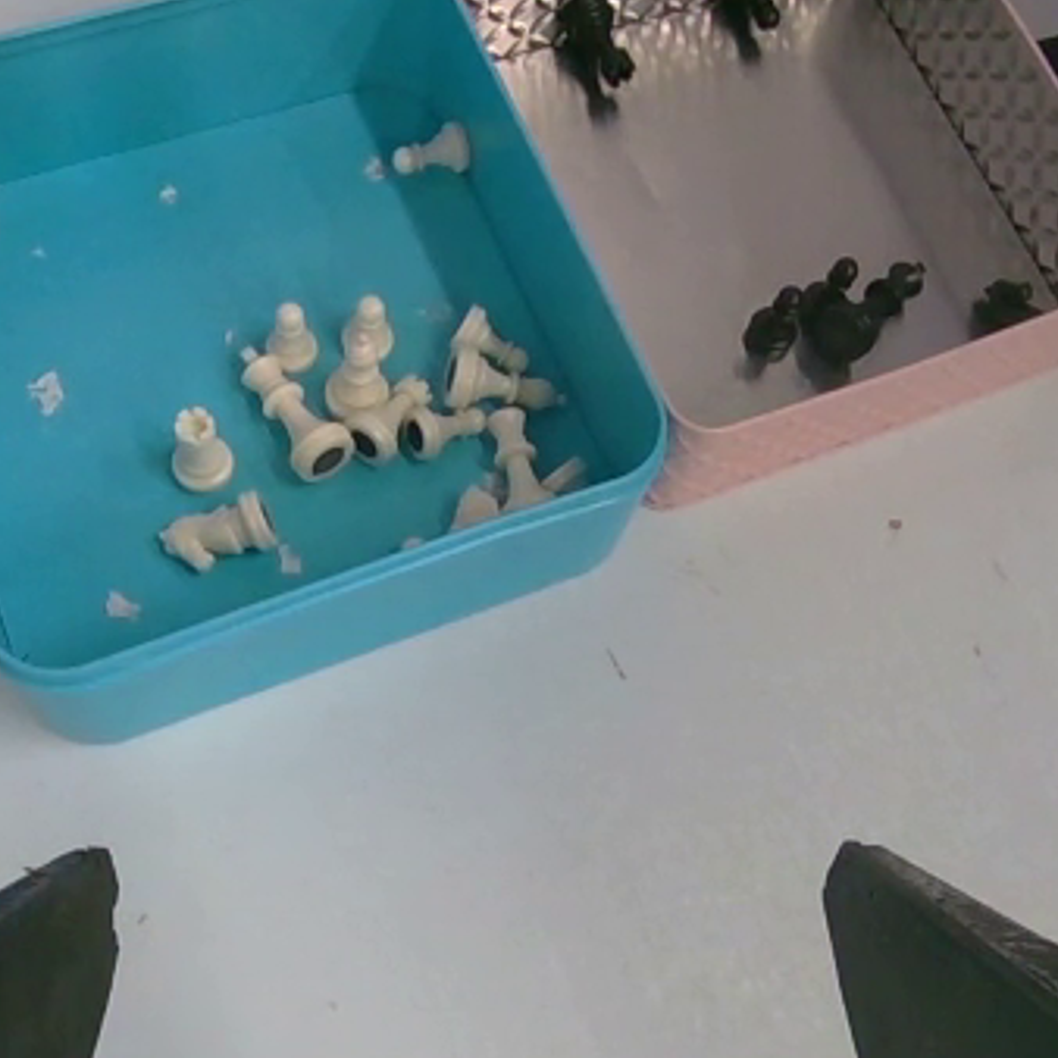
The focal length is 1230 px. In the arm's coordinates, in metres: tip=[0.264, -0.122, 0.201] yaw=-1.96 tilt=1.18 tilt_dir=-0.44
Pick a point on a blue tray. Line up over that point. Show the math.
Blue tray: pixel (186, 148)
Going straight down, the gripper lands at: (403, 980)
Gap right in the picture ≈ -0.073 m
Gap up in the picture ≈ 0.261 m
Picture right, in the arm's axes = (cos(yaw), sin(yaw)) = (cos(-1.96), sin(-1.96)) = (-0.379, -0.925)
Picture up, in the arm's axes = (-sin(yaw), cos(yaw)) = (0.925, -0.379)
Move = gap right × picture right + gap up × picture up = -0.073 × (-0.379, -0.925) + 0.261 × (0.925, -0.379) = (0.269, -0.031) m
Goal = tip + move = (0.264, -0.122) + (0.269, -0.031) = (0.533, -0.153) m
Length of the move = √(0.269² + (-0.031)²) = 0.271 m
Already lined up (within 0.02 m)? 0.271 ≥ 0.02, so no
